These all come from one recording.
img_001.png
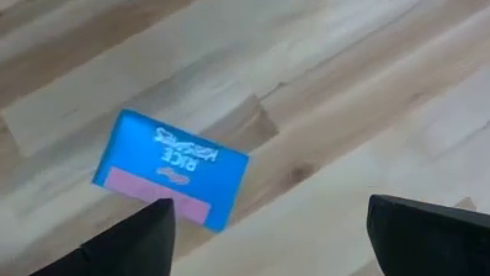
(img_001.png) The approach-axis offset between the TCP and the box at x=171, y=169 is 0.095 m.
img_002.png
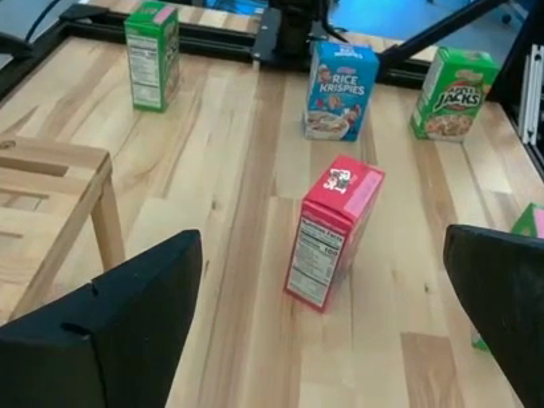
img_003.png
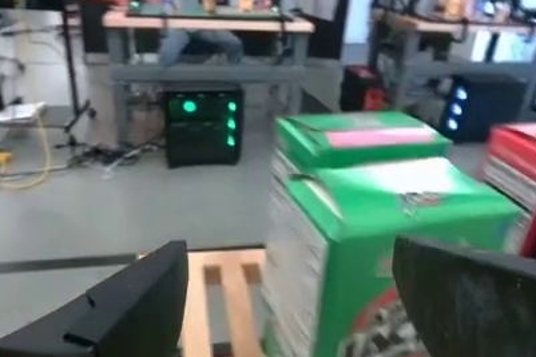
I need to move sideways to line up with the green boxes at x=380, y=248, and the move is 0.033 m right.
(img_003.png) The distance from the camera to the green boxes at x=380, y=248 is 0.144 m.
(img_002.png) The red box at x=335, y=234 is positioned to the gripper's right.
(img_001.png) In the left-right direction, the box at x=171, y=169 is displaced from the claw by 0.043 m left.
